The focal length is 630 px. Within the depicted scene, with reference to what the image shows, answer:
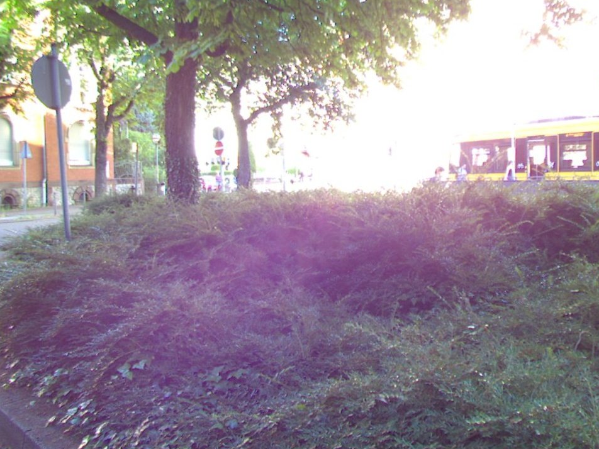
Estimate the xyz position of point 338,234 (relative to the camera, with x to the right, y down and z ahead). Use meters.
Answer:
(0.39, 0.09, 6.14)

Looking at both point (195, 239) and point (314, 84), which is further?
point (314, 84)

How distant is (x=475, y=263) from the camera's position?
5.00 metres

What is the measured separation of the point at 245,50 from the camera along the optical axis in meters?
12.4

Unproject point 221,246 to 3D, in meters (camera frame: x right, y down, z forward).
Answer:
(-0.68, 0.18, 5.66)

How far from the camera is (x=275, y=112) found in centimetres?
2270

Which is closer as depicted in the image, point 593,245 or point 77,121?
point 593,245

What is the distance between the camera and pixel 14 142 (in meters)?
32.0

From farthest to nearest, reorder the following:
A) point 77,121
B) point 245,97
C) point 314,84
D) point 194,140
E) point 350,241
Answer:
point 77,121 > point 245,97 > point 314,84 > point 194,140 > point 350,241

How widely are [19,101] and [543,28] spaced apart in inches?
922

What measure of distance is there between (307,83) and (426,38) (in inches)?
465

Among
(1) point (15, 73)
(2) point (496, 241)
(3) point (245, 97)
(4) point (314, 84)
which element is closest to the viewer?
(2) point (496, 241)

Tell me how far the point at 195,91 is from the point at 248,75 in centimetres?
541

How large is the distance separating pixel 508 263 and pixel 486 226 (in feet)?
1.16

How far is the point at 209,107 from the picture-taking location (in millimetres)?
22475

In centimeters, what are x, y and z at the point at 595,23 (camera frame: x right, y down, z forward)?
(388, -255, 781)

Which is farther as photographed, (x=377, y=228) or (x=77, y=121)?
(x=77, y=121)

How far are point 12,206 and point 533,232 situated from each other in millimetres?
30424

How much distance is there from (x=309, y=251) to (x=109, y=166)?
1315 inches

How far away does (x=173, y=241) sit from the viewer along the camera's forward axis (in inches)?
214

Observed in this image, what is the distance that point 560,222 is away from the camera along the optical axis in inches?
247

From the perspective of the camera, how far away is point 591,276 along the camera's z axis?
586 cm

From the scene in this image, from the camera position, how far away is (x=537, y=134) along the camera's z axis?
2660cm
